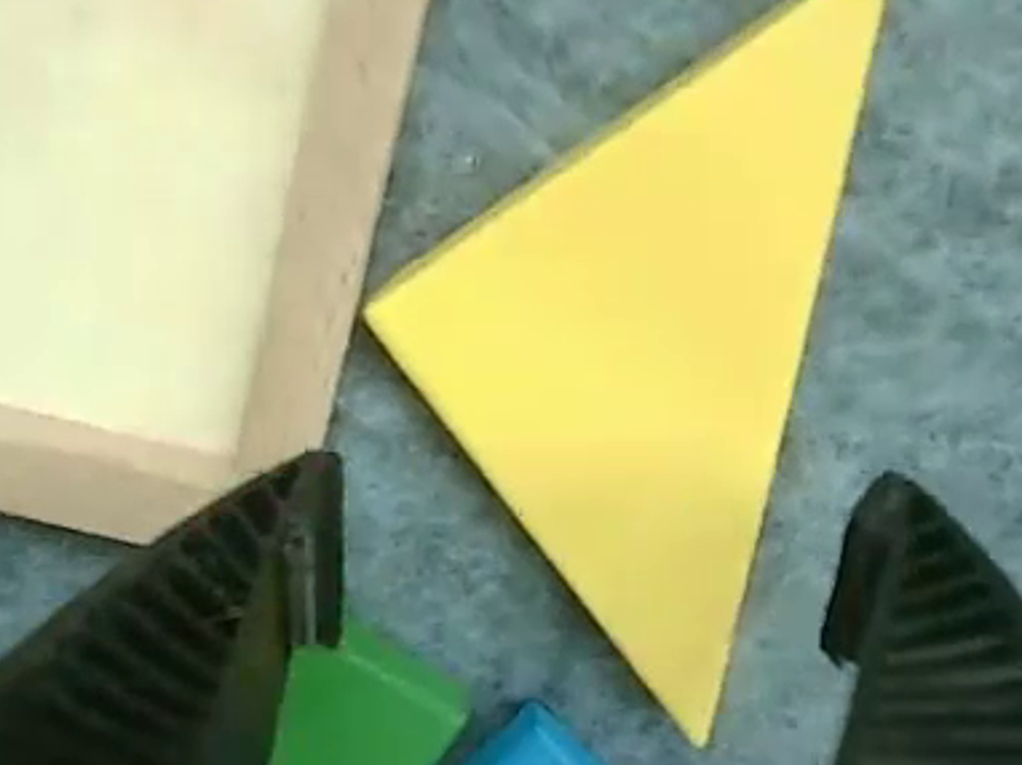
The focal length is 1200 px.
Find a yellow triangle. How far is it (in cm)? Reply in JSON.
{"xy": [659, 314], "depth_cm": 13.3}
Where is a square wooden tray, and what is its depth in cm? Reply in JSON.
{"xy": [362, 129], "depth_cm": 12.8}
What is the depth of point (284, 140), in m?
0.136
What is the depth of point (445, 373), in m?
0.134
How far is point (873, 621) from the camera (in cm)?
9.9
